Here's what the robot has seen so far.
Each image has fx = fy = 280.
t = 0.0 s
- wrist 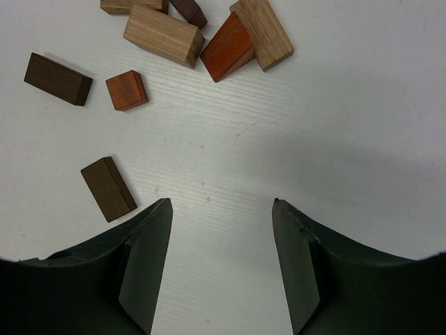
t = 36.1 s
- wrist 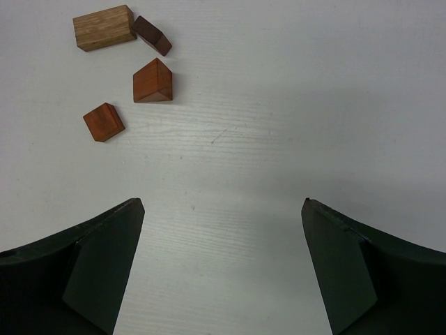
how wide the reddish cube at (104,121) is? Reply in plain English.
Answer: My estimate is 3.2 cm.
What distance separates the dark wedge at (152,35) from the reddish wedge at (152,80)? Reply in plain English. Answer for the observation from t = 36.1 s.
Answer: About 4.2 cm.
